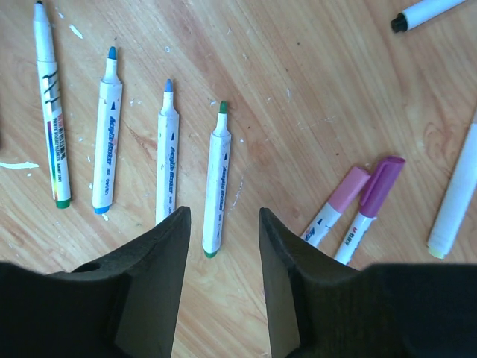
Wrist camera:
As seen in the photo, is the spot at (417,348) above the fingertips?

No

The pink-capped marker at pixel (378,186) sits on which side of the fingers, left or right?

right

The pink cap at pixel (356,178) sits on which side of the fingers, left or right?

right

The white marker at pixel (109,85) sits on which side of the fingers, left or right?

left

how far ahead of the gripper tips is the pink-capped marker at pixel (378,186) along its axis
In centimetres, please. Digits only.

3

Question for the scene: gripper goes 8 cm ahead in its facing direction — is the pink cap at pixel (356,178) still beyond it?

No

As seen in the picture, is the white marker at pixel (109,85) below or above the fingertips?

Above

